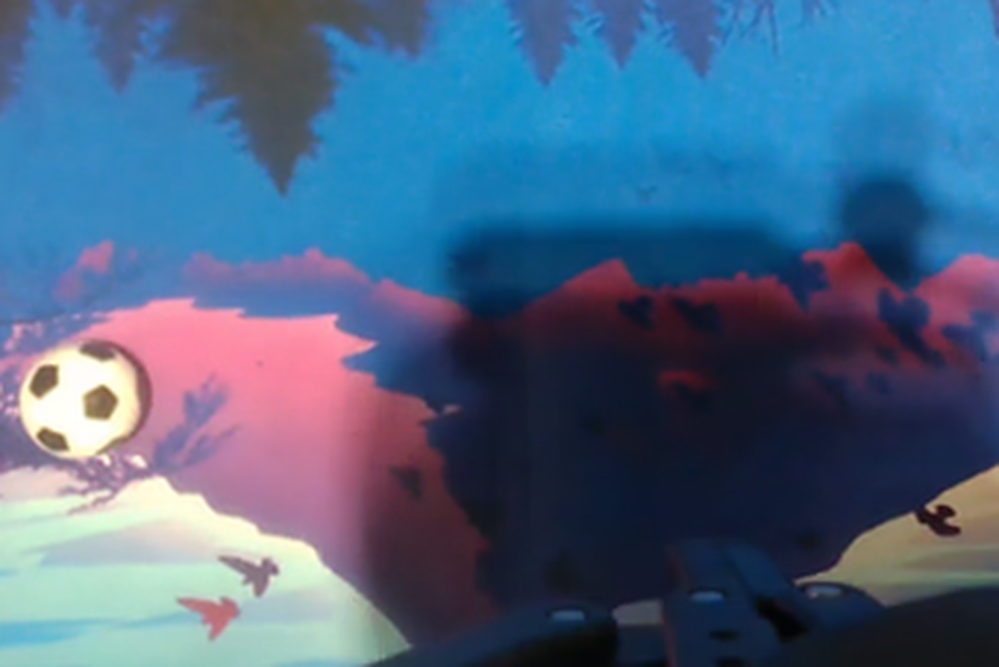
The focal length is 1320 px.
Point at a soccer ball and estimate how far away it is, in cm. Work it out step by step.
Position in the image: (86, 383)
Edge pixels: (19, 399), (148, 399)
Apparent size = 148 - 19 = 129 px
Real size ≈ 3.7 cm
Depth = focal length * real size / apparent size = 1320 * 3.7 / 129 = 37.9 cm
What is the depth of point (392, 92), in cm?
41.0
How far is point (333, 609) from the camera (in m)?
0.443
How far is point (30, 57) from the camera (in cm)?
40.7
